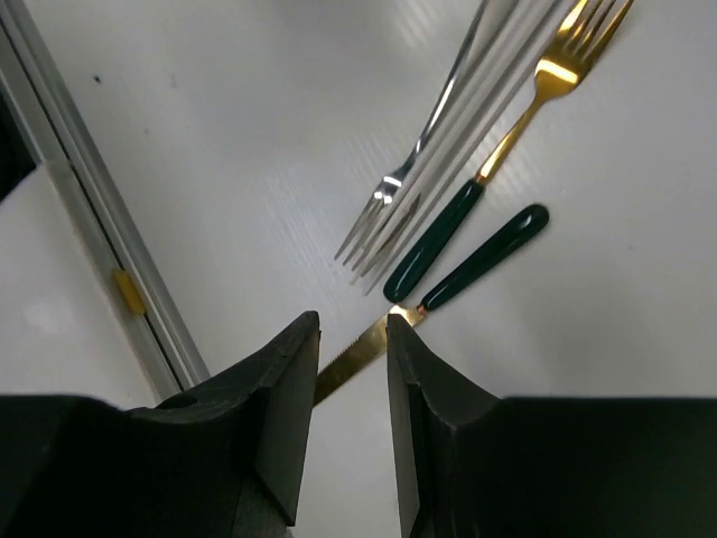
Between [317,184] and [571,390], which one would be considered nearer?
[571,390]

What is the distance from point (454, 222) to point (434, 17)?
0.113 metres

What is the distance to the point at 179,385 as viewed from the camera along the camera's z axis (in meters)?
0.322

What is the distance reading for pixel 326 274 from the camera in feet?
0.898

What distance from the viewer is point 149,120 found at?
30.9cm

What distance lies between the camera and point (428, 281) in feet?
0.833

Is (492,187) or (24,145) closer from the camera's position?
(492,187)

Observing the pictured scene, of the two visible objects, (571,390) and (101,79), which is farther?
(101,79)

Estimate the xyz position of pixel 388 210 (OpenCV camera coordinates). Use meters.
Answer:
(0.011, -0.032, 0.257)

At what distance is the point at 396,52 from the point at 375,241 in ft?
0.355

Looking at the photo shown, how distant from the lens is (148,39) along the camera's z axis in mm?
304

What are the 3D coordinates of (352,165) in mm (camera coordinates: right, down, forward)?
(-10, -60, 262)

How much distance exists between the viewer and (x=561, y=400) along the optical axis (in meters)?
0.034

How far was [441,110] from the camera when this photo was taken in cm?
24.2

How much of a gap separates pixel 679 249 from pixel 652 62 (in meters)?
0.091

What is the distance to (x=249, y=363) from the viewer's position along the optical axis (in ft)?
0.320

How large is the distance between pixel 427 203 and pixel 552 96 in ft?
0.275

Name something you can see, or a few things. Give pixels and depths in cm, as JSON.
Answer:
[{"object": "knife", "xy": [482, 263], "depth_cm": 23.6}]
